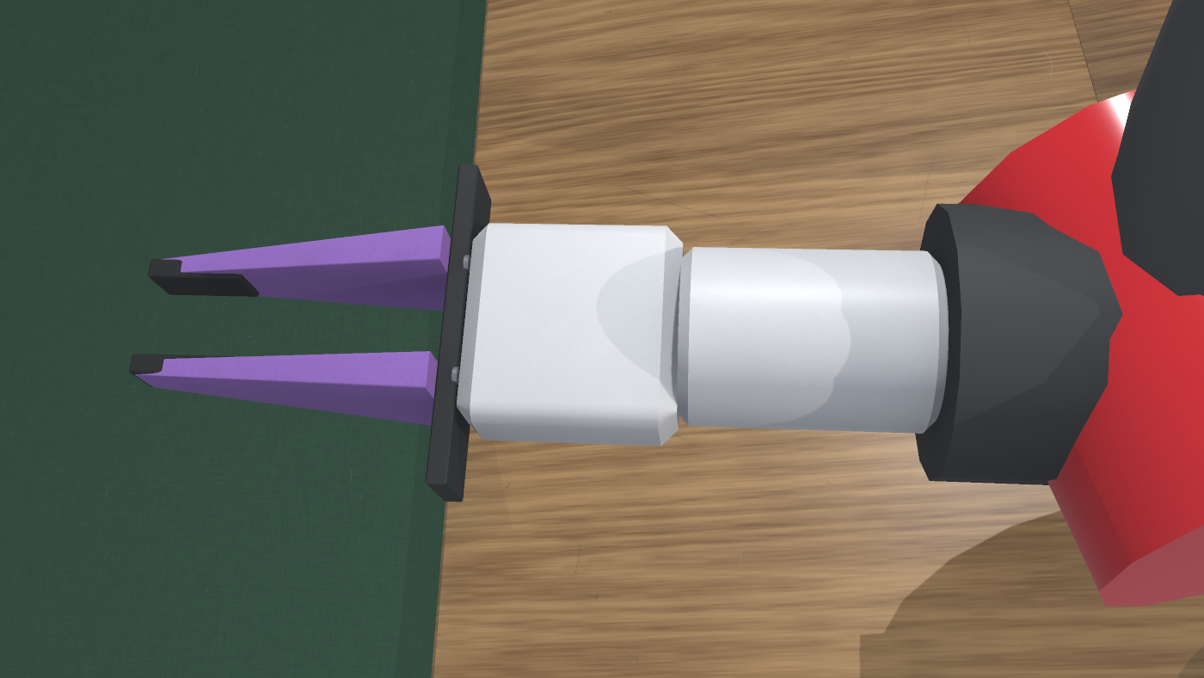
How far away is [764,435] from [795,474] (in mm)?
22

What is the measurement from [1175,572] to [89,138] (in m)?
1.757

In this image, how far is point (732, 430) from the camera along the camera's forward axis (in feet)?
1.693

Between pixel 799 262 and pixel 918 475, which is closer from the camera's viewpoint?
pixel 799 262

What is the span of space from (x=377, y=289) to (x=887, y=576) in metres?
0.242

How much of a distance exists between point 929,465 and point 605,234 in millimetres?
113

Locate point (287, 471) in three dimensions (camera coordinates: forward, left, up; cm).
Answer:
(143.4, 38.1, -16.1)

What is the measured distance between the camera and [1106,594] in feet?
1.021

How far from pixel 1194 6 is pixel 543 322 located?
17.9cm

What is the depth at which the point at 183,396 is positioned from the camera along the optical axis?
4.984 feet

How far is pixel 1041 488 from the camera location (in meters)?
0.474

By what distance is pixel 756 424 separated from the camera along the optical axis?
33.0 cm

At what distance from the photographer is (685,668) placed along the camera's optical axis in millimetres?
476

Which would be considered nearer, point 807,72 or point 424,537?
point 807,72

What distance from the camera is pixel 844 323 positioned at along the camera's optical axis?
31.2 centimetres

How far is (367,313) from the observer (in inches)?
59.36

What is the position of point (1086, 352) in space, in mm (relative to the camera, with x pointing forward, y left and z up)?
(293, -120, -3)

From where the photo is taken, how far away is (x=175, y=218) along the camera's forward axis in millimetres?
1655

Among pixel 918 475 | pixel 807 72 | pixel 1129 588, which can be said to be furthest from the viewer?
pixel 807 72

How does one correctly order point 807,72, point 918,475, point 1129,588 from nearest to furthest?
point 1129,588, point 918,475, point 807,72

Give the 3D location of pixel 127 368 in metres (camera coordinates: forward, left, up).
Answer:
(1.560, 0.625, -0.039)

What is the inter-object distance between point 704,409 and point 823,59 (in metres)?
0.321

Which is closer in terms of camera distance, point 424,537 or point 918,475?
point 918,475
